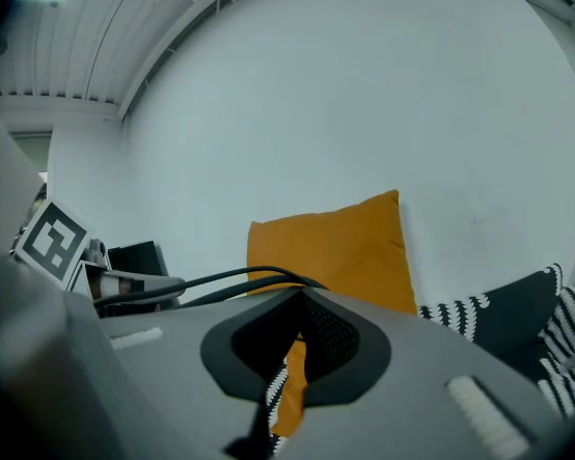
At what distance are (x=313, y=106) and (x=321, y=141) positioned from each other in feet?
0.441

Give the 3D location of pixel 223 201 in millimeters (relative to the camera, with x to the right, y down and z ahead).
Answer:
(-295, -125, 696)

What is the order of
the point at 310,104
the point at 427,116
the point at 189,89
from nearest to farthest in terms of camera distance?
the point at 427,116 → the point at 310,104 → the point at 189,89

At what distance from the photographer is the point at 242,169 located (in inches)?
24.17

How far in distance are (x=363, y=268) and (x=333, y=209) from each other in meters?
0.221

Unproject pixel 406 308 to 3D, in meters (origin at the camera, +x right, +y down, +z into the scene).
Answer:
(0.271, 0.193, 0.291)

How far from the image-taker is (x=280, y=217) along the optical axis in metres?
0.582

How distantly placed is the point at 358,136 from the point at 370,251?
1.133ft

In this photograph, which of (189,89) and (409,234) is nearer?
(409,234)

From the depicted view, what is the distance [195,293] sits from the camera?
99.7 cm

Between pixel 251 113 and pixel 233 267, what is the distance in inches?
27.76

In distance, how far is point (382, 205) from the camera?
1.164 feet

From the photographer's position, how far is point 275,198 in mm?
574

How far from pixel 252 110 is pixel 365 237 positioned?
0.635 metres

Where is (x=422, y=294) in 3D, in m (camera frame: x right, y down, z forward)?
(0.457, 0.236, 0.414)

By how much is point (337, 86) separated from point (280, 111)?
0.732ft

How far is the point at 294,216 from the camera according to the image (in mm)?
514

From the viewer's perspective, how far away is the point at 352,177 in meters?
0.440

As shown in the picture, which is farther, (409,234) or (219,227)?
(219,227)

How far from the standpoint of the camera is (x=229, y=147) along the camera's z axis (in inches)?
24.46

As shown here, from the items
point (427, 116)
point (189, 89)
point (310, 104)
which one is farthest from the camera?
point (189, 89)

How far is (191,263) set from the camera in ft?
3.115

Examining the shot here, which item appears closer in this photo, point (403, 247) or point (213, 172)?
point (403, 247)
